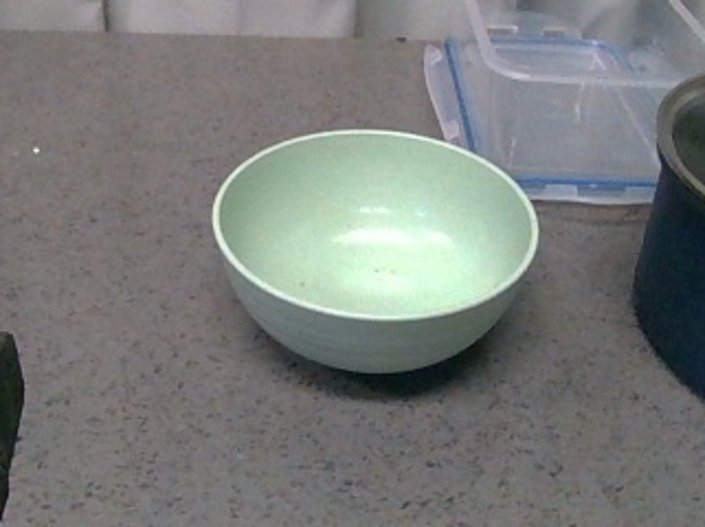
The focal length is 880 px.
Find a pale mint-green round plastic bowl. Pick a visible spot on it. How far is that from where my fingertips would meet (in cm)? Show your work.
Where the fingertips would meet: at (359, 356), depth ≈ 10.0 cm
Pale mint-green round plastic bowl: at (374, 247), depth ≈ 43.3 cm
Forward = object depth − fingertip depth = 43.3 − 10.0 = 33.3 cm
Right of the fingertips ≈ 3.3 cm
Down from the fingertips ≈ 2.0 cm
Distance = √(forward² + right² + down²) = √(33.3² + 3.3² + 2.0²) = 33.5 cm
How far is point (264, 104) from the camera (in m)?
0.61
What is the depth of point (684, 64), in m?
0.56
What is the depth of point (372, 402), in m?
0.36
